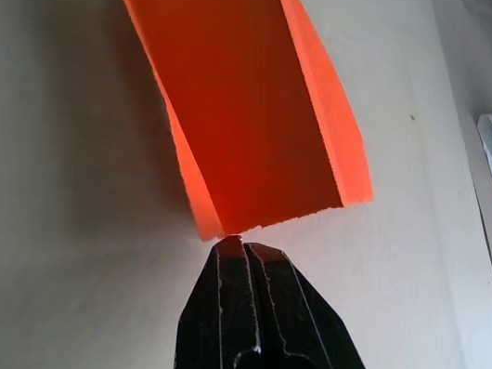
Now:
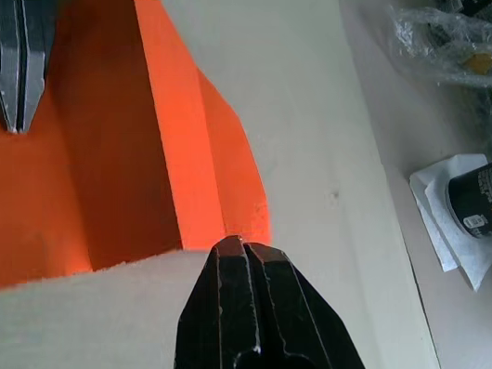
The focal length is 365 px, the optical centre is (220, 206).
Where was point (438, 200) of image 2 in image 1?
out of view
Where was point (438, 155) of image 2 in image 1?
out of view
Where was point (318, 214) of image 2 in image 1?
[398, 135]
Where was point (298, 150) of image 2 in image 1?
[379, 63]
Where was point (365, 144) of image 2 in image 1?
[437, 76]
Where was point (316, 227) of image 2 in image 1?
[396, 147]
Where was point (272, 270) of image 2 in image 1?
on the gripper
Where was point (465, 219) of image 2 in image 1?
out of view
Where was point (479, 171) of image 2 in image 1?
out of view
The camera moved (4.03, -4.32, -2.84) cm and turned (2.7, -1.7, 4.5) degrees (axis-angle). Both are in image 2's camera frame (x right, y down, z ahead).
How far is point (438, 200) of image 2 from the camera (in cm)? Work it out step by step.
Same point in image 1: out of view, so can't triangulate
Depth ~ 28.8 cm
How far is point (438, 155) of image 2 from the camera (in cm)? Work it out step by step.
Same point in image 1: out of view, so can't triangulate
Depth ~ 32.4 cm
